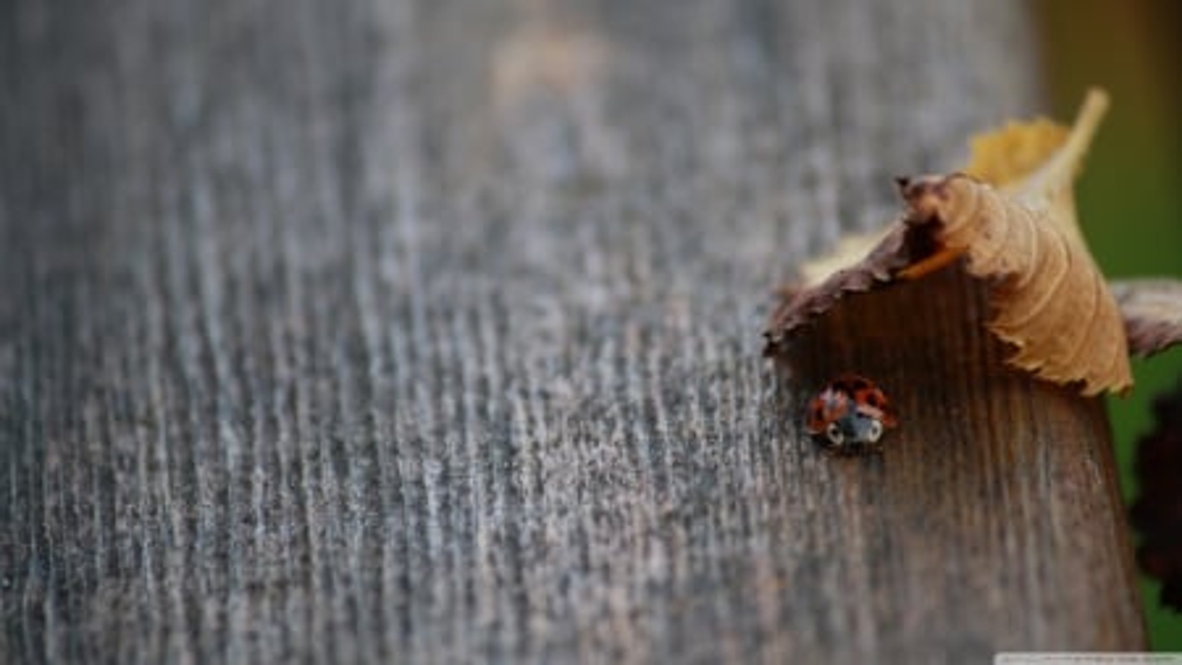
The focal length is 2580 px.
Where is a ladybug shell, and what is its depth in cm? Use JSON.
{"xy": [852, 411], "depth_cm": 16.7}
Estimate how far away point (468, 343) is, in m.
0.191
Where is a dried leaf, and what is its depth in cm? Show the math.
Position in the image: (1002, 253)
Edge pixels: (799, 290), (1099, 272)
Size in the image = sqrt((1099 - 799)^2 + (290 - 272)^2) = 301 px
Real size ≈ 2.0 cm
Depth = focal length * real size / size in the image = 2580 * 2.0 / 301 = 17.1 cm
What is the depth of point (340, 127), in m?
0.222
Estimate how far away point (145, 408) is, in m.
0.187
